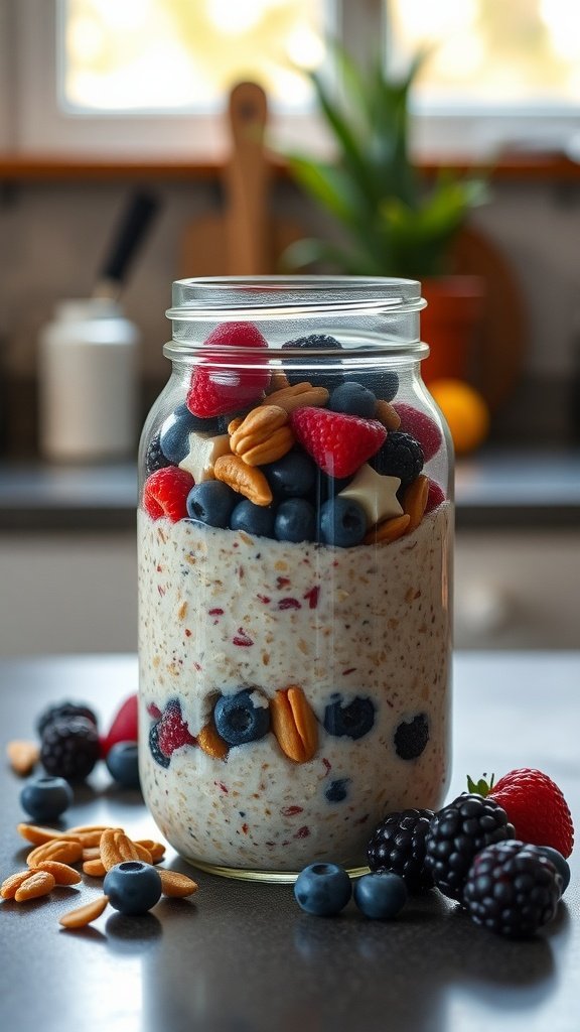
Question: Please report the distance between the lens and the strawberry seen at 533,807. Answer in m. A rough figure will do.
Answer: ~0.56m.

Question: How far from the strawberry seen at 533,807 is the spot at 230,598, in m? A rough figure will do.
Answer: ~0.10m.

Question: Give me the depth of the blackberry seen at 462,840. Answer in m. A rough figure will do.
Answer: ~0.53m.

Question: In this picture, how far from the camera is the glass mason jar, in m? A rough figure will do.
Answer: ~0.54m.

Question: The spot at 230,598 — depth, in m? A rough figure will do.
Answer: ~0.55m.

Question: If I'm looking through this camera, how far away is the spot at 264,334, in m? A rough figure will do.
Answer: ~0.56m.

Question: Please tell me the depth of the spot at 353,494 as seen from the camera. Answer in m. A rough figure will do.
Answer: ~0.54m.

